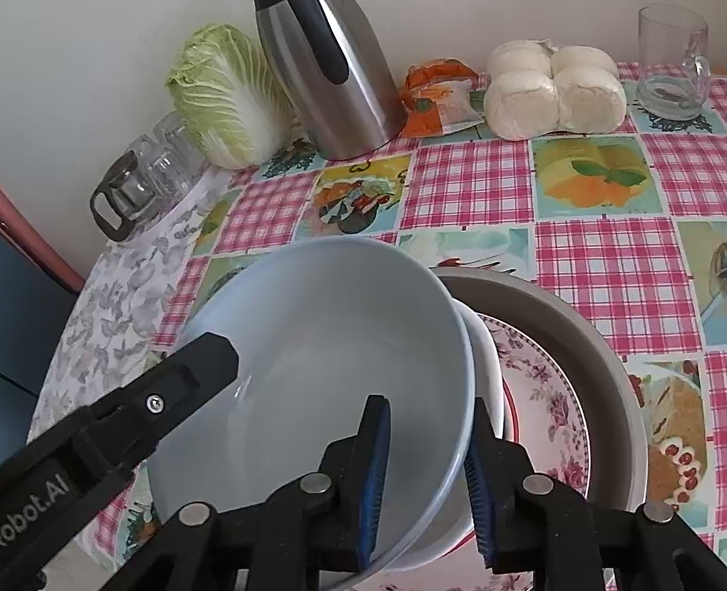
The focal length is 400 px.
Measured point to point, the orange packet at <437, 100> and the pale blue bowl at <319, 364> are 0.353 metres apart.
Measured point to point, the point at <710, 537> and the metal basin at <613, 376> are 0.132 metres apart.
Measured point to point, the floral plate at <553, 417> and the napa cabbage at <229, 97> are 0.480 metres apart.
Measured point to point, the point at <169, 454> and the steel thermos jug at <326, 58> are 0.339 metres apart.
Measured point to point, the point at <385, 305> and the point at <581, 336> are 0.118 metres apart.
